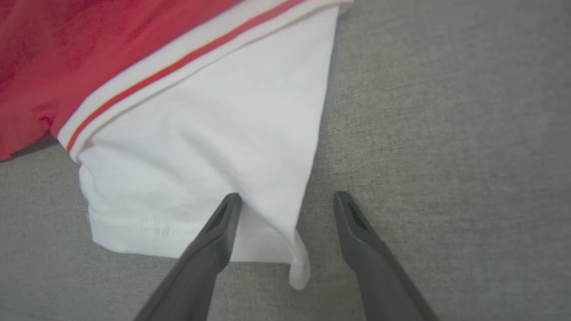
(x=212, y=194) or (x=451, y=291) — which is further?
(x=212, y=194)

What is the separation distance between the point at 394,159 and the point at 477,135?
2.7 centimetres

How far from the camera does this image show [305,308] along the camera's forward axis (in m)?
0.09

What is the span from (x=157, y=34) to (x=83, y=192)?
0.297ft

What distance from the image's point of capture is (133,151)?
0.11 m

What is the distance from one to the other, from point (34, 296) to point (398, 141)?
243mm

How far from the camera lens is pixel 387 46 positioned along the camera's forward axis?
0.289ft

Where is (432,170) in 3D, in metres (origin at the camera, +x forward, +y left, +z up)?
(0.079, -0.049, -0.003)

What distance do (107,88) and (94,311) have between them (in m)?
0.12

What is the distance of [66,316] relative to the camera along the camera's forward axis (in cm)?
13.7

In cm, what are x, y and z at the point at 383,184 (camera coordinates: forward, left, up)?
(8.4, -3.5, -0.9)

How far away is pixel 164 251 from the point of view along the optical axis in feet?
0.37

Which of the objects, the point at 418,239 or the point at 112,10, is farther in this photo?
the point at 112,10

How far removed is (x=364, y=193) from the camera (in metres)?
0.09

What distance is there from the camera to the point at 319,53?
92 mm

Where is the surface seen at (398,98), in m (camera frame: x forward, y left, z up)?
(0.085, -0.041, 0.022)

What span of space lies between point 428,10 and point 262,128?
0.250ft

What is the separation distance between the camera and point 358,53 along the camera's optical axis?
0.09 m

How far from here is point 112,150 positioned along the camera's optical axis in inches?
4.53

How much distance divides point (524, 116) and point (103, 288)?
202 mm

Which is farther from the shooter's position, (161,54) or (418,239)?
(161,54)
